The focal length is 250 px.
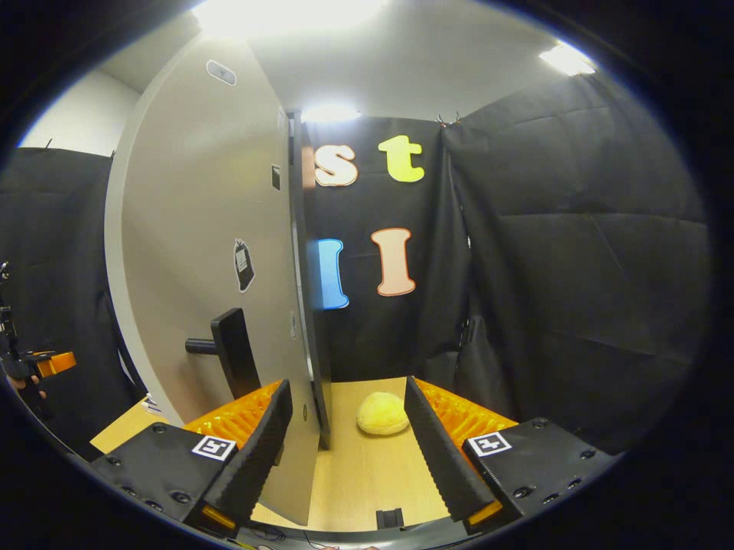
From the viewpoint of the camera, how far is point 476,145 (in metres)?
0.791

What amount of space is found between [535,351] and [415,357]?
599mm

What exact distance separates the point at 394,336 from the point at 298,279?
0.770 m

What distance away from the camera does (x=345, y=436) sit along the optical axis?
598 mm

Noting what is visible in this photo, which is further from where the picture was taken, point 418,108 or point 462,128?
point 418,108

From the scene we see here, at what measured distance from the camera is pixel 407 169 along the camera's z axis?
39.13 inches

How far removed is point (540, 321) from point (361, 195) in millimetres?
859

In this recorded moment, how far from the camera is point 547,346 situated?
588 millimetres

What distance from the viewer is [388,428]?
57.8 centimetres

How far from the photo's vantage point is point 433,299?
1064 millimetres

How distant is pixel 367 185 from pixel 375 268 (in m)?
0.402

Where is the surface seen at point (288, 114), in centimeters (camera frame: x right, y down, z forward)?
(-13.9, -35.1, 35.4)

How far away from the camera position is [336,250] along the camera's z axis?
929 mm

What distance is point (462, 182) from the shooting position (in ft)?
3.064

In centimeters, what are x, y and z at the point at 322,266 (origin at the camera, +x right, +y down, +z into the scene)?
(-17.0, -3.5, 91.9)

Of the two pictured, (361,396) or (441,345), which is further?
(441,345)

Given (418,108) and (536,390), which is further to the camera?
(418,108)

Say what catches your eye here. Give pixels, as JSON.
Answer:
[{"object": "door", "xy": [206, 253]}, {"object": "table", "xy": [358, 473]}]
